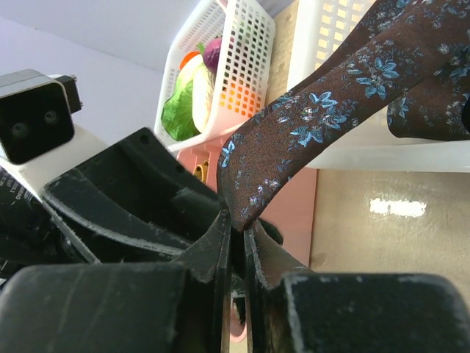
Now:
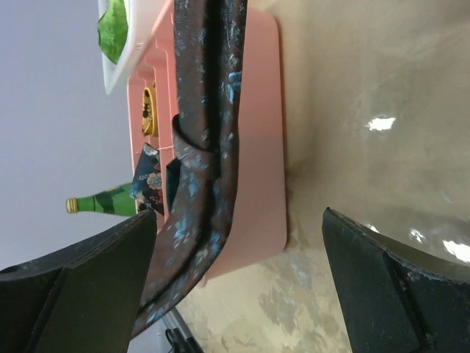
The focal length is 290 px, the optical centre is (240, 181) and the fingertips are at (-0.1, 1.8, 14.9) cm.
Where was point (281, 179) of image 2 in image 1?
[306, 264]
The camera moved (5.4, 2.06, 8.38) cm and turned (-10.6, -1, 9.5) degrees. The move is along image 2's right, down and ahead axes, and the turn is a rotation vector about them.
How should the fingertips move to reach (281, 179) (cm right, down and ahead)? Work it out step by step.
In image 1: (306, 264)
Lens distortion: small
With the camera's turn undone = (306, 264) rotated by (10.6, 1, -9.5) degrees = (317, 197)
Parallax in x = 317 - 281 = 36 px
Pixels from centre = 317 - 240 = 77 px
Depth = (focal length · move right - pixels from centre · move ahead) / parallax = (290 · 5.4 - 77 · 8.38) / 36 = (1566 - 645.26) / 36 = 920.74 / 36 = 25.6 cm
Right of the camera = (x - centre x) · depth / focal length = (281 - 240) · 25.6 / 290 = 3.6 cm
Down from the camera = (y - centre y) · depth / focal length = (179 - 181) · 25.6 / 290 = -0.2 cm
Offset = (right, down, depth) - fingertips = (3.6, -0.2, 25.6) - (-0.1, 1.8, 14.9) = (3.7, -2.0, 10.7) cm
Between the fingers? no
